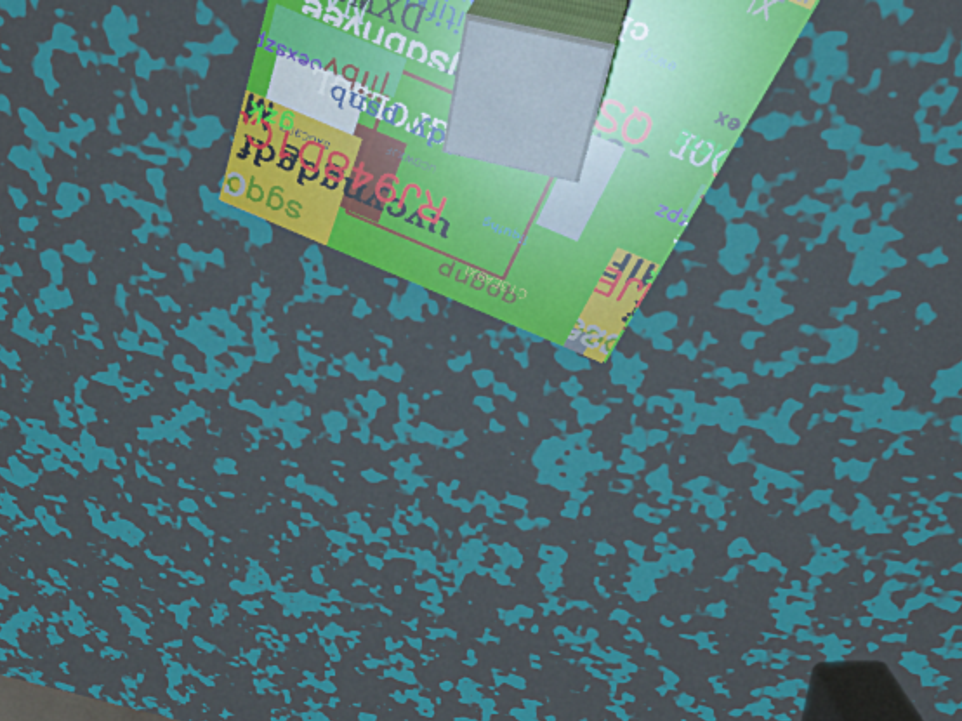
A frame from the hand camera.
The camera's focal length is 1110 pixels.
[request] how far in front of the tool tip is the cube at (x=532, y=82), along the approach
Report lengths in cm. A rough figure will do.
[reply] About 18 cm
[request] Horizontal alignment with the cube at (x=532, y=82) requires moving which way, left or right?
[reply] Right
[request] fingers to the point at (x=342, y=551) how far
Report lengths in cm. A rough figure will do.
[reply] About 33 cm
[request] how far ahead of the gripper tips is the point at (x=834, y=369) along its axis
Report lengths in cm. A rough figure will do.
[reply] About 22 cm
[request] vertical distance from gripper axis to the cube at (x=532, y=82) (gripper frame) (cm)? A rough figure will do.
[reply] Up 3 cm
[request] What's the forward offset of the point at (x=935, y=480) from the fingertips along the tool axis (cm)? A rough figure will do.
[reply] About 22 cm
